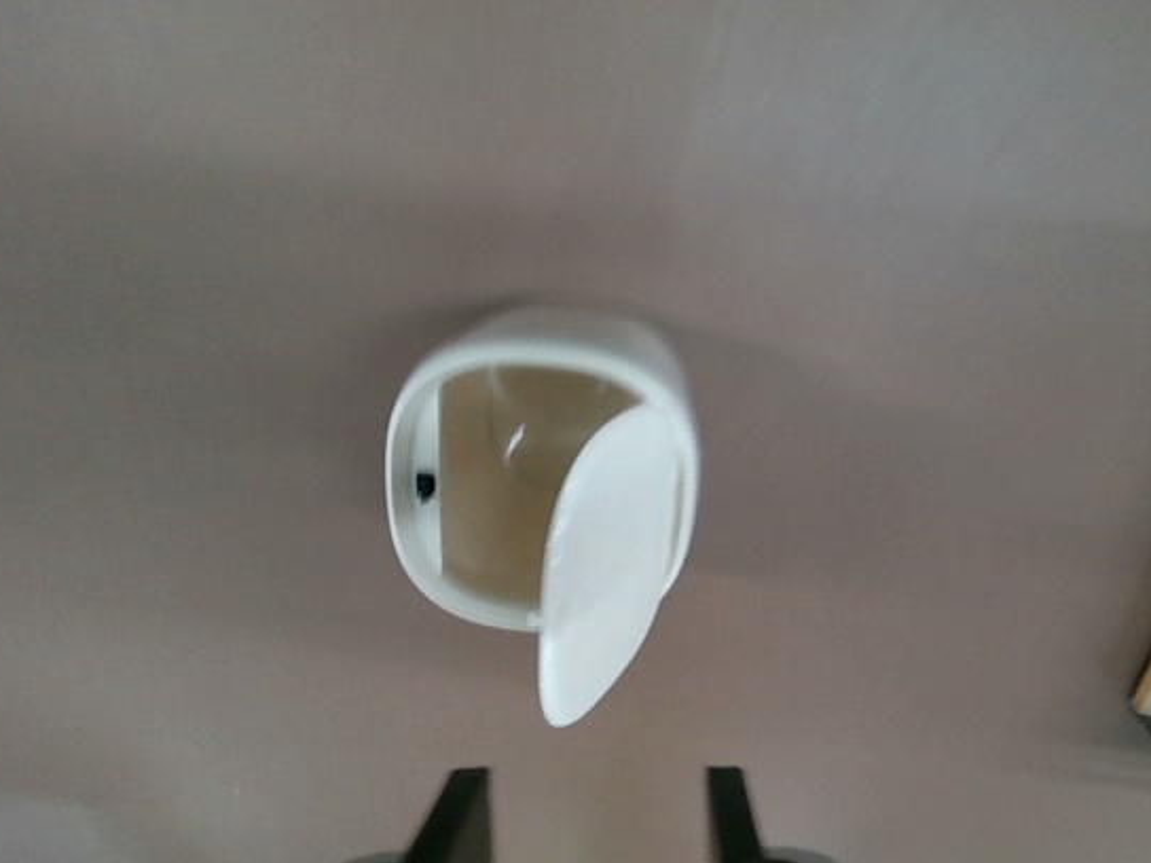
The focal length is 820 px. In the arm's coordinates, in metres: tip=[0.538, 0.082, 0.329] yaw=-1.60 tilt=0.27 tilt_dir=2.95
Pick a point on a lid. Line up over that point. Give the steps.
Lid: at (610, 553)
Where the gripper would land: (652, 457)
Gap right in the picture ~ -0.014 m
Gap up in the picture ~ -0.025 m
Picture right, in the arm's axes = (cos(yaw), sin(yaw)) = (cos(-1.60), sin(-1.60)) = (-0.029, -1.000)
Picture up, in the arm's axes = (-sin(yaw), cos(yaw)) = (1.000, -0.029)
Move = gap right * picture right + gap up * picture up = -0.014 * (-0.029, -1.000) + (-0.025) * (1.000, -0.029) = (-0.025, 0.015) m
New position = tip + move = (0.538, 0.082) + (-0.025, 0.015) = (0.513, 0.097) m
Length of the move = sqrt((-0.025)**2 + 0.015**2) = 0.029 m
Lined up already (within 0.02 m)? 0.029 >= 0.02, so no
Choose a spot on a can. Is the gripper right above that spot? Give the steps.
Can: at (536, 470)
Where the gripper would land: (652, 457)
Gap right in the picture ~ -0.073 m
Gap up in the picture ~ -0.049 m
Picture right, in the arm's axes = (cos(yaw), sin(yaw)) = (cos(-1.60), sin(-1.60)) = (-0.029, -1.000)
Picture up, in the arm's axes = (-sin(yaw), cos(yaw)) = (1.000, -0.029)
Move = gap right * picture right + gap up * picture up = -0.073 * (-0.029, -1.000) + (-0.049) * (1.000, -0.029) = (-0.047, 0.074) m
New position = tip + move = (0.538, 0.082) + (-0.047, 0.074) = (0.491, 0.156) m
Length of the move = sqrt((-0.047)**2 + 0.074**2) = 0.088 m
Lined up (within 0.02 m)? 0.088 >= 0.02, so no
